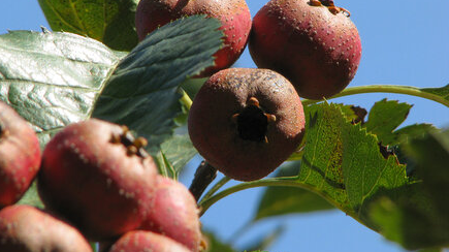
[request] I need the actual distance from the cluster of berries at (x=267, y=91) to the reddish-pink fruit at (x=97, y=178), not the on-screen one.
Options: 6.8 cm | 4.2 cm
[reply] 4.2 cm
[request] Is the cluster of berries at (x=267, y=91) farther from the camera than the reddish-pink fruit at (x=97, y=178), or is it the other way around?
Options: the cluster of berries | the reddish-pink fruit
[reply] the cluster of berries
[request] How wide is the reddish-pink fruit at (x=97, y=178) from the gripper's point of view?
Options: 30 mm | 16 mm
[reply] 16 mm
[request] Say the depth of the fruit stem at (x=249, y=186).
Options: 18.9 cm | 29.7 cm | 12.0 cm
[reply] 18.9 cm
